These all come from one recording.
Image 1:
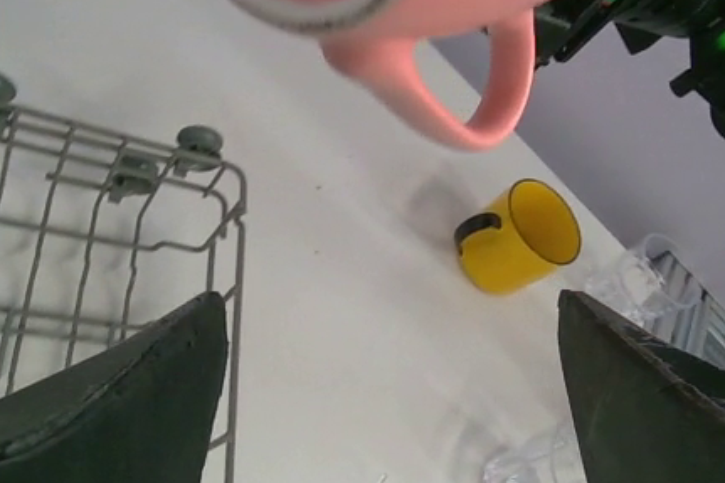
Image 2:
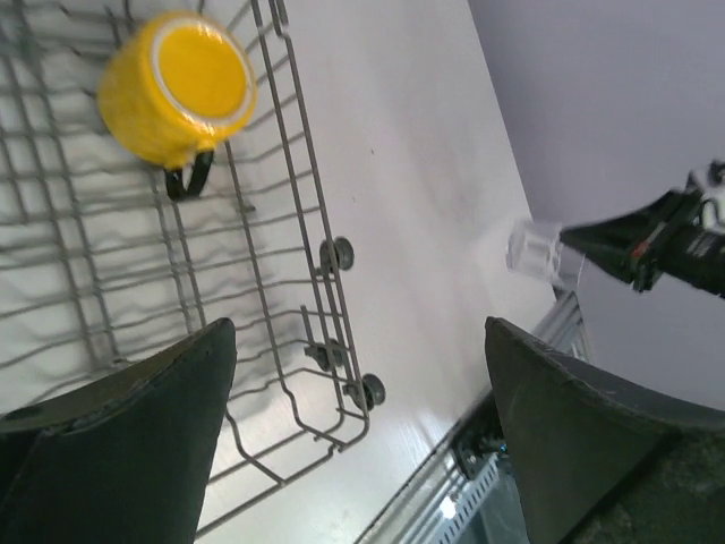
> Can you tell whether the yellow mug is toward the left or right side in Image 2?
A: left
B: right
A
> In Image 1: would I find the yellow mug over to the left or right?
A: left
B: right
B
